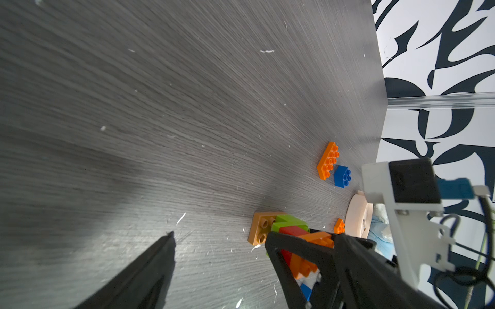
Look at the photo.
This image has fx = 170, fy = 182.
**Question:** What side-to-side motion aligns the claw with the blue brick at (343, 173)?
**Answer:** 7.6 in right, approximately.

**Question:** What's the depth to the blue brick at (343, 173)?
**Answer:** 14.4 in, roughly.

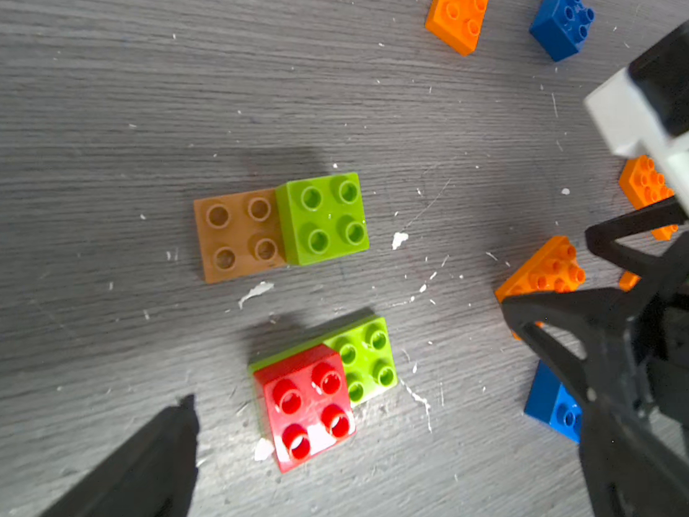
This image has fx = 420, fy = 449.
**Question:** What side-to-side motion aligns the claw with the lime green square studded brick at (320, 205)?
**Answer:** 0.9 in left, approximately.

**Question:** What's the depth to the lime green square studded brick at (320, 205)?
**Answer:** 6.5 in, roughly.

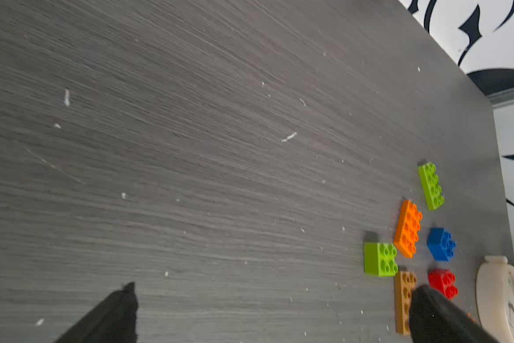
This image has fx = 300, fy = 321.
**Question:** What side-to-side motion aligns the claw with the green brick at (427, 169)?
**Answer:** 9.8 in right, approximately.

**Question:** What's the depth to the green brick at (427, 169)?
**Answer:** 18.1 in, roughly.

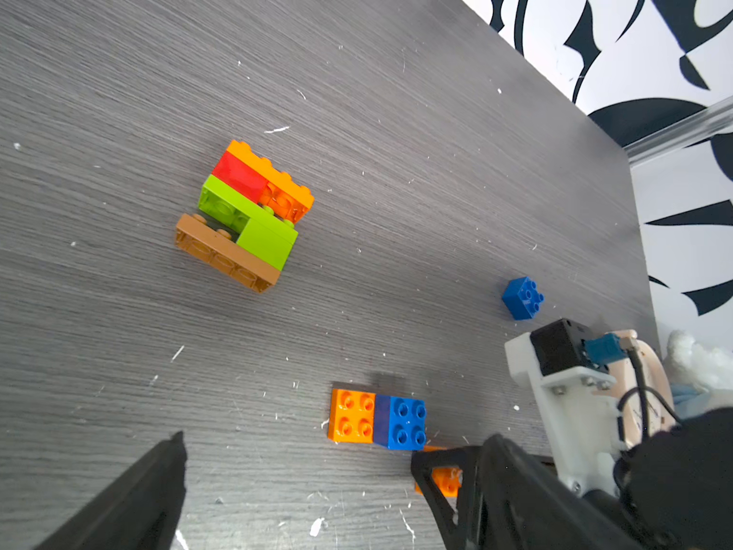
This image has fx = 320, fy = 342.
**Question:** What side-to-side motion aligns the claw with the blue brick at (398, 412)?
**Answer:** 1.9 in right, approximately.

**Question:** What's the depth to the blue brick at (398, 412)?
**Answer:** 8.7 in, roughly.

